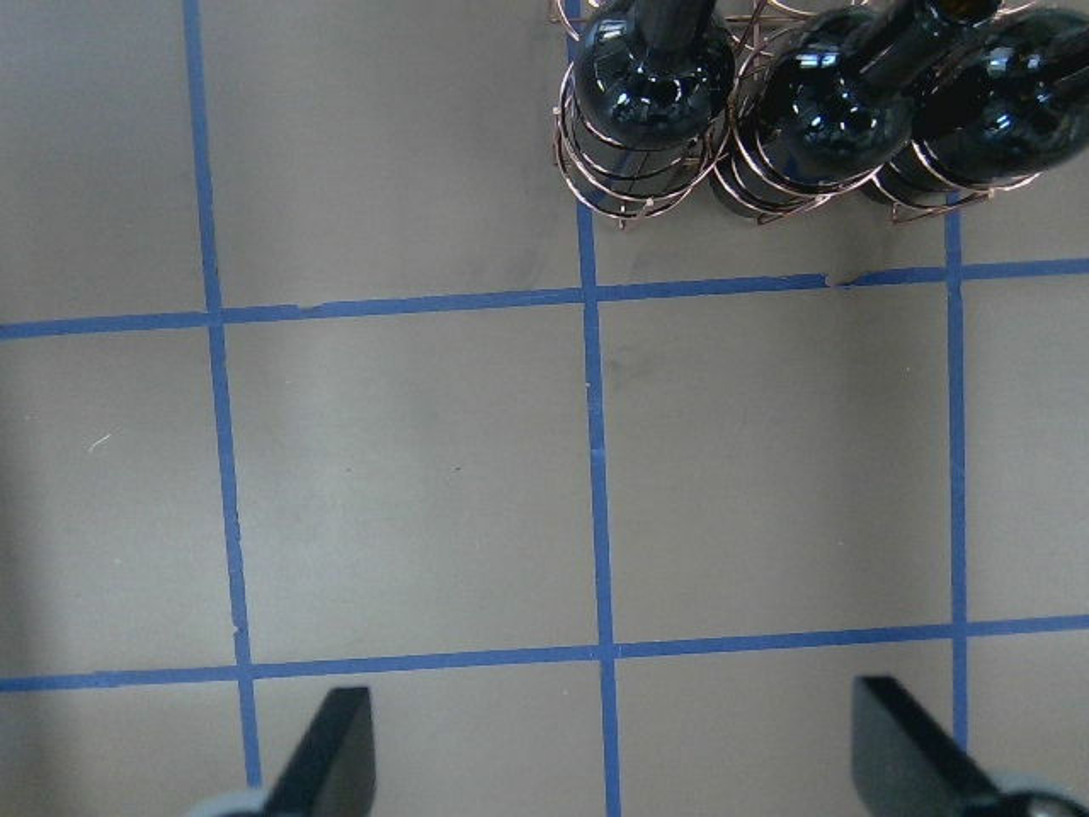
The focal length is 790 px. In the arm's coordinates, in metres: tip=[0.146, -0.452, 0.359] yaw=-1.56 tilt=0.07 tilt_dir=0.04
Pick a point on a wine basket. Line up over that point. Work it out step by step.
Wine basket: pixel (749, 179)
Spot straight below the gripper: (570, 483)
Error right in the image ≈ 0.098 m
Error up in the image ≈ 0.175 m
Image right, in the arm's axes = (cos(yaw), sin(yaw)) = (cos(-1.56), sin(-1.56)) = (0.011, -1.000)
Image up, in the arm's axes = (-sin(yaw), cos(yaw)) = (1.000, 0.011)
Move = error right × image right + error up × image up = 0.098 × (0.011, -1.000) + 0.175 × (1.000, 0.011) = (0.176, -0.096) m
Target = tip + move = (0.146, -0.452) + (0.176, -0.096) = (0.322, -0.548) m
Distance to move = √(0.176² + (-0.096)²) = 0.200 m
Lined up already (within 0.02 m)? 0.200 ≥ 0.02, so no
